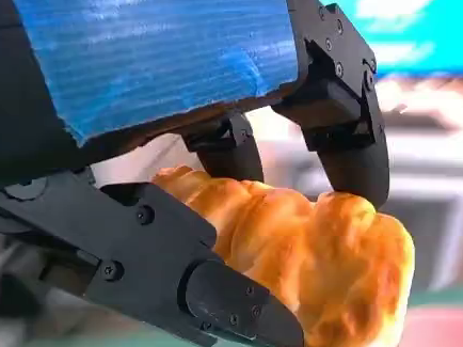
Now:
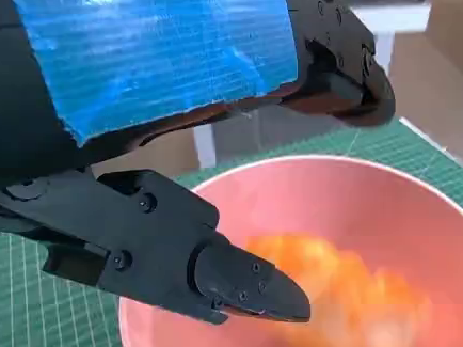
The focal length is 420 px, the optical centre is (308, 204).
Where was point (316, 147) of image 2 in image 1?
[422, 299]
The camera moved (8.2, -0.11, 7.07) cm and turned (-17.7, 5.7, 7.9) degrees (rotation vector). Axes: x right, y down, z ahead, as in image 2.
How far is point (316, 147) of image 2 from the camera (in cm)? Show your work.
Same point in image 1: (422, 299)
Lens distortion: small
Corrected for the turn = (422, 299) rotated by (17.7, -5.7, -7.9) degrees = (379, 154)
Parallax in x = 379 - 316 = 63 px
Pixels from centre = 379 - 308 = 71 px
Depth = (focal length * move right - pixels from centre * move ahead) / parallax = (420 * 8.2 - 71 * 7.07) / 63 = (3444 - 501.97) / 63 = 2942.03 / 63 = 46.7 cm
